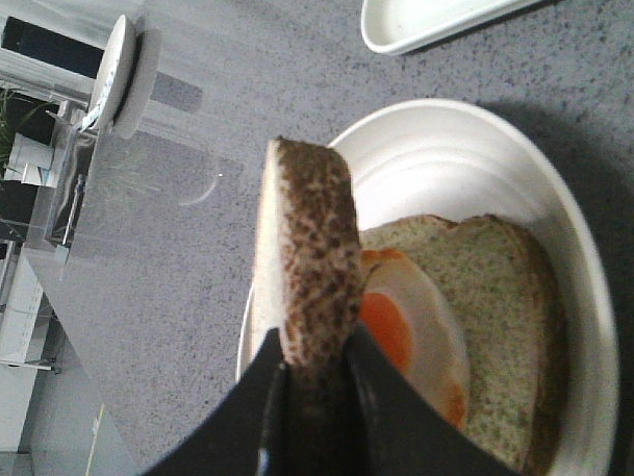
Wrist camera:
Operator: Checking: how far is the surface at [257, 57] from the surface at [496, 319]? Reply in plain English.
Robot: The surface at [257, 57] and the surface at [496, 319] are 33.8 centimetres apart.
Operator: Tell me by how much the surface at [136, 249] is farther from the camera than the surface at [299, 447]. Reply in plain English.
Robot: Taking the surface at [299, 447] as the reference, the surface at [136, 249] is farther away by 50.4 centimetres.
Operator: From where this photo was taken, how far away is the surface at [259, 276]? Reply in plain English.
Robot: From the look of it, the surface at [259, 276] is 13.9 centimetres from the camera.
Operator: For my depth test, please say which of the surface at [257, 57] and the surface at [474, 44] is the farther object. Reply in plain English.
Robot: Of the surface at [257, 57] and the surface at [474, 44], the one sitting further away is the surface at [257, 57].
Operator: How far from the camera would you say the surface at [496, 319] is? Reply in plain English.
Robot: The range from the camera to the surface at [496, 319] is 15.8 centimetres.
